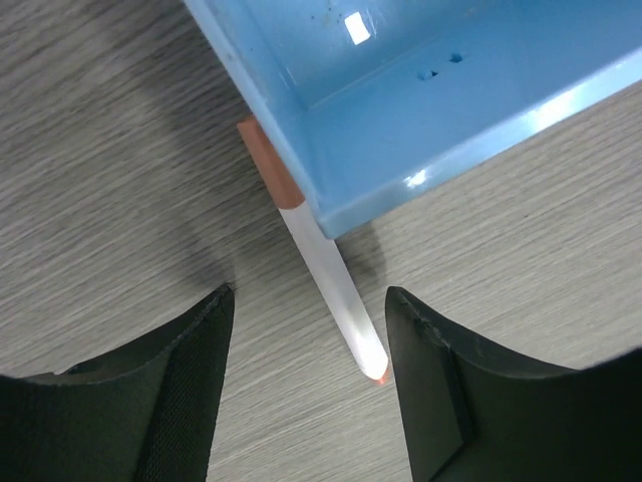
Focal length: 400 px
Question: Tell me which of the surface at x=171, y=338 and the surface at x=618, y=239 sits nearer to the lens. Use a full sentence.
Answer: In this photo, of the surface at x=171, y=338 and the surface at x=618, y=239, the one closer to the camera is the surface at x=171, y=338.

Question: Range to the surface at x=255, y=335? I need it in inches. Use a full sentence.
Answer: The image puts the surface at x=255, y=335 at a depth of 6.5 inches.

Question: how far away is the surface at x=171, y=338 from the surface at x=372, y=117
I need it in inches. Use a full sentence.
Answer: A string stretched from the surface at x=372, y=117 to the surface at x=171, y=338 would measure 2.7 inches.

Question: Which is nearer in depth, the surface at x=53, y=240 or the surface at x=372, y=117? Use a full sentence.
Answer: Between the surface at x=53, y=240 and the surface at x=372, y=117, the one closer to the camera is the surface at x=372, y=117.

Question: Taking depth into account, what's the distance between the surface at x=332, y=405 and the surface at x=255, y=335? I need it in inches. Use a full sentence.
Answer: The segment joining the surface at x=332, y=405 and the surface at x=255, y=335 has a length of 2.3 inches.

